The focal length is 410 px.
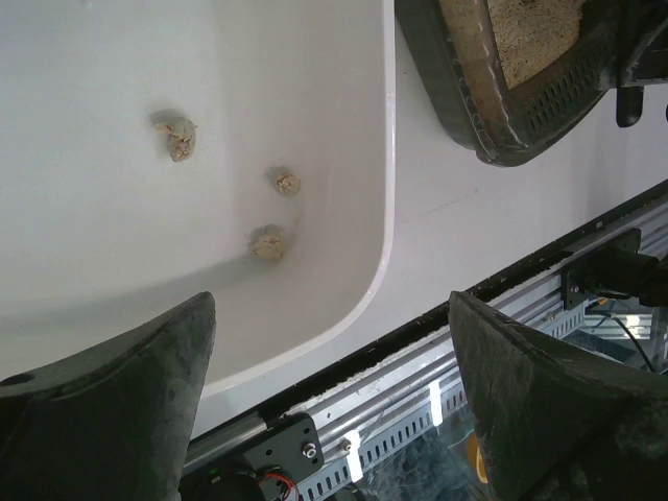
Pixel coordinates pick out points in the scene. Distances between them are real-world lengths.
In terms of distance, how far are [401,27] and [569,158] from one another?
31.0cm

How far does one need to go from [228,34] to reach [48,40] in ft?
0.362

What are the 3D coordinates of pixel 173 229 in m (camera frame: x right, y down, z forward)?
(-0.121, -0.016, 0.300)

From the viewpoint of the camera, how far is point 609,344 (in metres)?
0.696

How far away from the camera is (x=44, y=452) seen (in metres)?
0.064

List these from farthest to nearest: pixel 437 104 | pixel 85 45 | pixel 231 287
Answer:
pixel 437 104 > pixel 231 287 > pixel 85 45

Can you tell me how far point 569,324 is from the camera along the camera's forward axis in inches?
24.15

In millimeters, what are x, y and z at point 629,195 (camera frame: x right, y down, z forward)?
(462, -88, 633)

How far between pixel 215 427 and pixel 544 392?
341 mm

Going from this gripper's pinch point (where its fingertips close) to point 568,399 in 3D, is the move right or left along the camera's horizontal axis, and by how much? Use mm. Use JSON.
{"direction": "right", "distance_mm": 43}

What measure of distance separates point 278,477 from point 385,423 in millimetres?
133

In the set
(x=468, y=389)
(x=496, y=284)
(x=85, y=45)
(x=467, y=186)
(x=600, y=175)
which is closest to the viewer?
(x=468, y=389)

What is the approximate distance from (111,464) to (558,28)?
530 millimetres

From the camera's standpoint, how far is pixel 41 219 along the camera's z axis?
0.258m

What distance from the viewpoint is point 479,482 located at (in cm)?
56.4

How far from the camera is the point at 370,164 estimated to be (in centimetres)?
28.8

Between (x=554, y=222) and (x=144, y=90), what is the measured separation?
1.677 ft

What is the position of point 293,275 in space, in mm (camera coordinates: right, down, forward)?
(-36, 20, 339)

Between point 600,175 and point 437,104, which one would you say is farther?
point 600,175

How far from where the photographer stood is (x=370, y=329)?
1.383 ft

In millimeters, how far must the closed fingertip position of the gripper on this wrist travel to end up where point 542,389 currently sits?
82

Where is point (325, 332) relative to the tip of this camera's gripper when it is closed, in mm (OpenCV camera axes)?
(-6, 38, 132)

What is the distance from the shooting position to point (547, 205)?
53.0cm

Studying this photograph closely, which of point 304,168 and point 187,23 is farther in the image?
point 304,168

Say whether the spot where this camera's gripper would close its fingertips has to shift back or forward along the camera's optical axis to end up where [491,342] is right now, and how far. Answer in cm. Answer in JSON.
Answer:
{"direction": "back", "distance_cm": 4.2}

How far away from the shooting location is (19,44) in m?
0.235

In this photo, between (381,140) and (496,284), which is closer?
(381,140)
